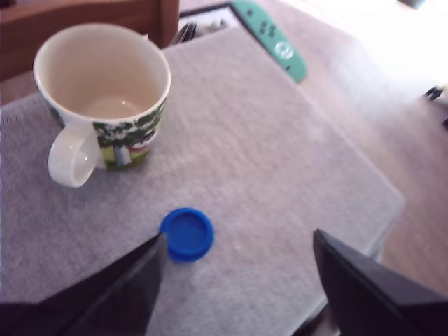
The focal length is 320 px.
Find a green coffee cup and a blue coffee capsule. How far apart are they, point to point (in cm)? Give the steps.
Green coffee cup: pixel (103, 98), depth: about 26.8 cm
Blue coffee capsule: pixel (185, 234), depth: about 20.7 cm
Gap across the image: about 12.8 cm
Depth gap = 26.8 - 20.7 = 6.1 cm
Total distance = sqrt(gap across the image^2 + depth gap^2) = sqrt(12.8^2 + 6.1^2) = 14.2 cm
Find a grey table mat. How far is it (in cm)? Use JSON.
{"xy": [266, 161], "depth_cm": 29.5}
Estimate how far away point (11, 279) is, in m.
0.202
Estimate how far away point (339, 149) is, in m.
0.326
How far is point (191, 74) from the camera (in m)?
0.315
